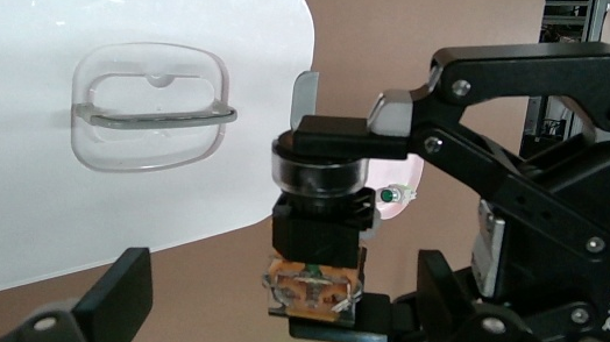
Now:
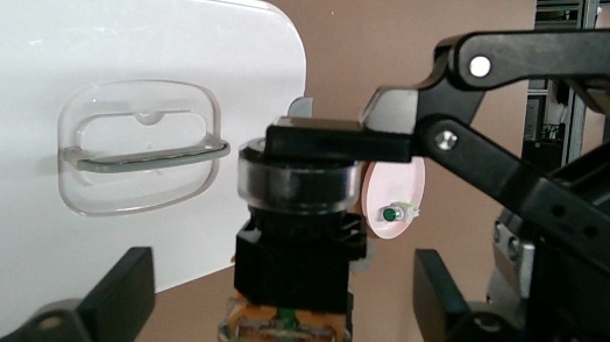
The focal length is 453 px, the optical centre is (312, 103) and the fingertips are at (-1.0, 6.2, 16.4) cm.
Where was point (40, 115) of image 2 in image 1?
[54, 71]
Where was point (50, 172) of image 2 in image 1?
[63, 126]
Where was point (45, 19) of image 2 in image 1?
out of view
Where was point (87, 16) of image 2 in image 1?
out of view
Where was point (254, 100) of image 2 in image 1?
[262, 70]
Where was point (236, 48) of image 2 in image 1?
[248, 17]
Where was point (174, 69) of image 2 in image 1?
[186, 34]
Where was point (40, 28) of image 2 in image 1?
out of view
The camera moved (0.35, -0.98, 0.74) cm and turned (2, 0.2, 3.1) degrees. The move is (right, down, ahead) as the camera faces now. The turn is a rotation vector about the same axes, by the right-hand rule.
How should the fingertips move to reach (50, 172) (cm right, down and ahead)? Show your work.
In image 1: (63, 126)
Lens distortion: small
With the camera's turn undone = (63, 126) rotated by (-2, -0.2, -3.1) degrees = (62, 155)
Shift in y = 155 - 172 = -17 px
Pixels from centre = 155 - 103 = 52 px
Depth = (focal length · move down - pixels from centre · move ahead) / shift = (453 · (-0.98) - 52 · 0.74) / (-17) = (-443.94 - 38.48) / (-17) = -482.42 / (-17) = 28.4 cm
Right of the camera ≈ -16.6 cm
Down from the camera ≈ 4.4 cm
From the fingertips = (right, down, depth) - fingertips = (-16.6, 4.4, 28.4) - (-1.0, 6.2, 16.4) = (-15.6, -1.8, 12.0) cm
Between the fingers? no
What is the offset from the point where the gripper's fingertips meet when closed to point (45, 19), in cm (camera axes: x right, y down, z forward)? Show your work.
In image 1: out of view, so can't triangulate
Depth ≈ 27.3 cm
Right of the camera ≈ -16.2 cm
Down from the camera ≈ -5.2 cm
From the fingertips = (right, down, depth) - fingertips = (-16.2, -5.2, 27.3) - (-1.0, 6.2, 16.4) = (-15.2, -11.4, 10.9) cm
Between the fingers? no
